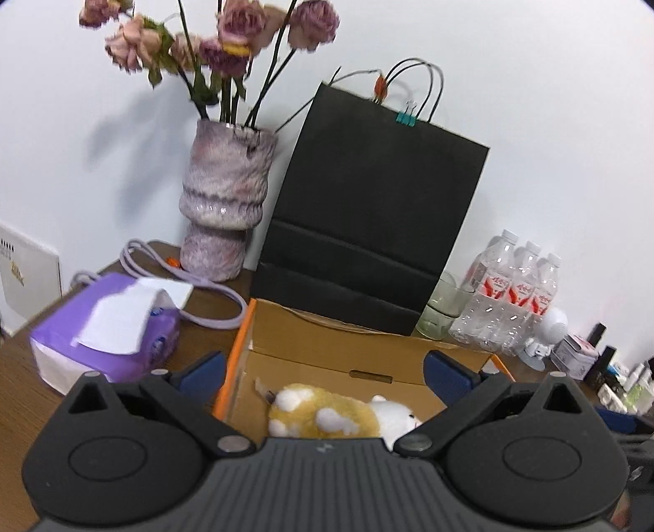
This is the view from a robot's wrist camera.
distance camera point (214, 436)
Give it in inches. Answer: Depth: 2.3 in.
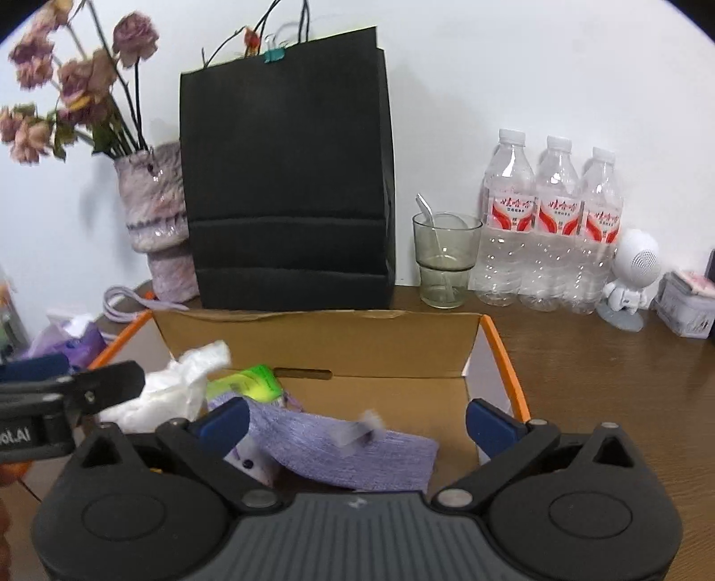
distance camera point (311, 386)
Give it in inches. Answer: Depth: 11.7 in.
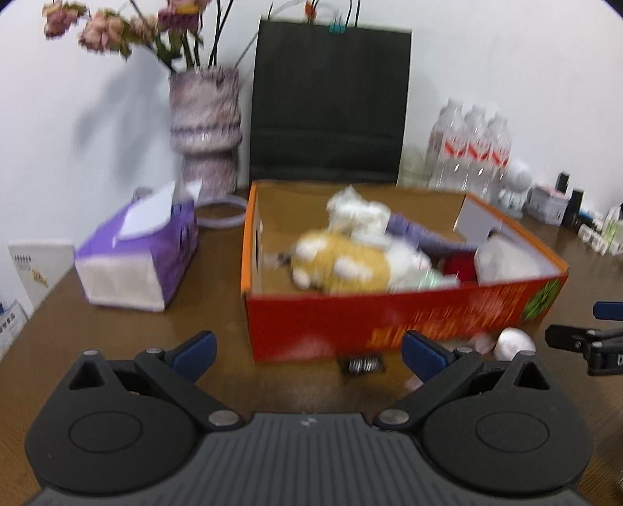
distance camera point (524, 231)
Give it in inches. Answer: Depth: 11.4 in.
